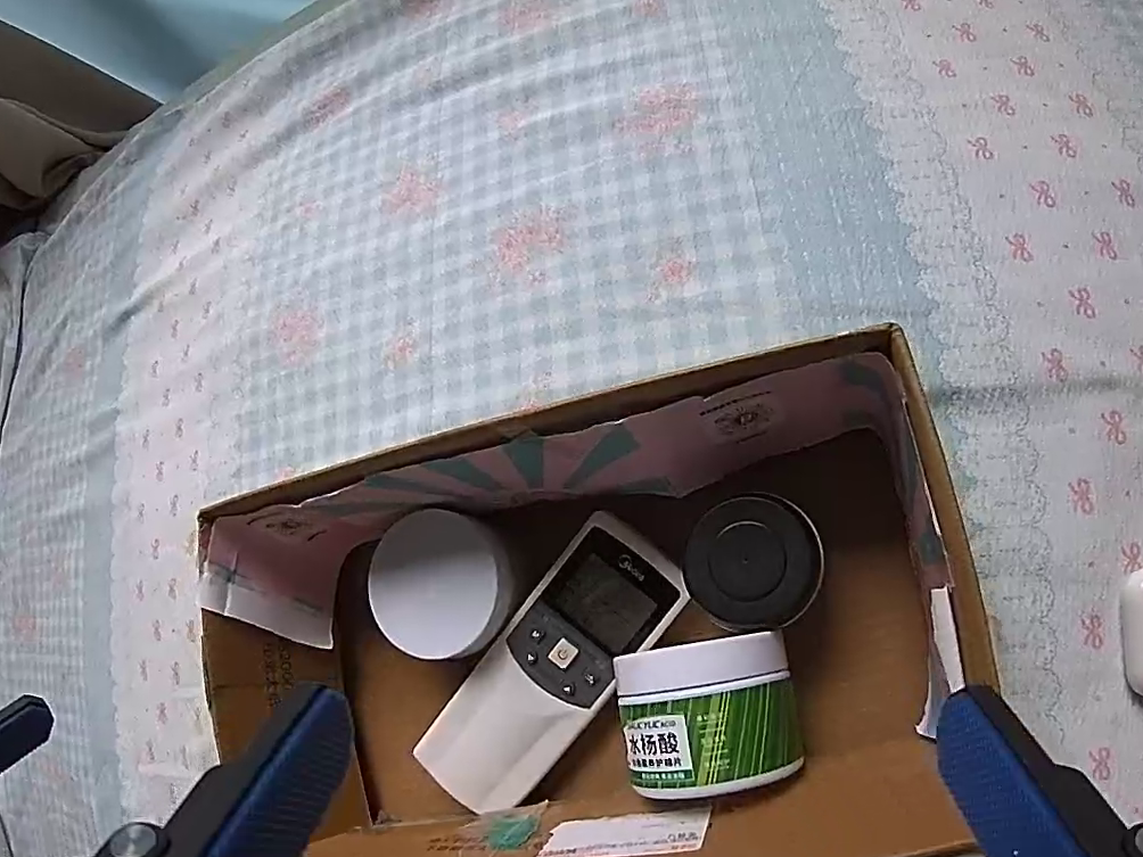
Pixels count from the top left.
- Judging by the image, how wide do you think the black-lidded jar is?
- Roughly 5.0 cm
- Looking at this photo, what's the depth of the black-lidded jar?
- Roughly 24.5 cm
